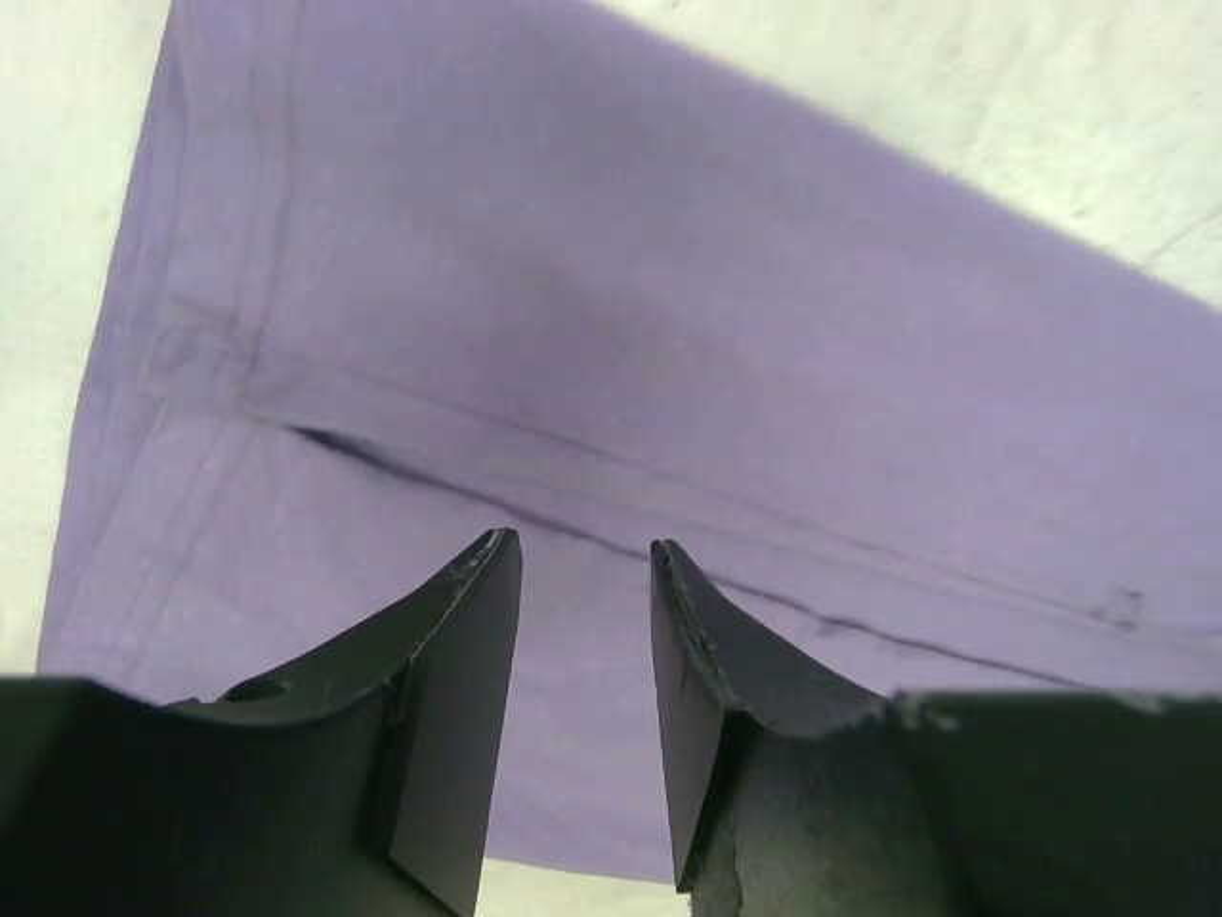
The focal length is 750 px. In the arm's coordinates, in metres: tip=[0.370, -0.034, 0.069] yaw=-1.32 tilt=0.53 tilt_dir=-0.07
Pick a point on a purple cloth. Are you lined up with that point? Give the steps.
Purple cloth: at (569, 287)
Spot straight below the gripper: (554, 455)
Error right in the image ≈ 0.005 m
Error up in the image ≈ 0.044 m
Image right, in the arm's axes = (cos(yaw), sin(yaw)) = (cos(-1.32), sin(-1.32)) = (0.248, -0.969)
Image up, in the arm's axes = (-sin(yaw), cos(yaw)) = (0.969, 0.248)
Move = error right × image right + error up × image up = 0.005 × (0.248, -0.969) + 0.044 × (0.969, 0.248) = (0.044, 0.006) m
Goal = tip + move = (0.370, -0.034) + (0.044, 0.006) = (0.414, -0.028) m
Length of the move = √(0.044² + 0.006²) = 0.044 m
Lined up (within 0.02 m)? 0.044 ≥ 0.02, so no
